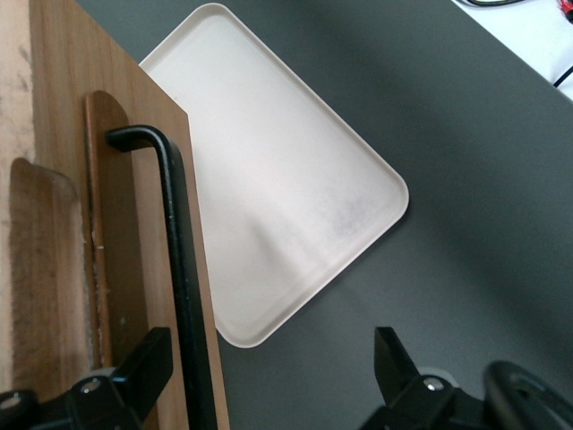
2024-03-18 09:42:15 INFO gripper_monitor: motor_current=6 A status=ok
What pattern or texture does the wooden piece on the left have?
It has a natural wood grain with fine lines running along it.
What depth would a depth sensor at the camera report for the point at pixel (184, 269), in centimetres?
Depth: 14.5 centimetres.
Depth reading at the spot at pixel (66, 176), in centimetres?
It's about 13.4 centimetres away.
So how far away from us is the spot at pixel (440, 223) in this picture, in centimetres?
38.0 centimetres from the camera.
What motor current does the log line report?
The log line reports a motor current of 6 A.
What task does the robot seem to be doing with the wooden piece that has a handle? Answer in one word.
Opening
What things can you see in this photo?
There is a pale tray, a wooden piece with a black handle, a grey surface, some cables and parts of a black gripper.
What is the direct line distance between the point at pixel (184, 269) and the spot at pixel (559, 55), in centimetres?
It's about 48.2 centimetres.
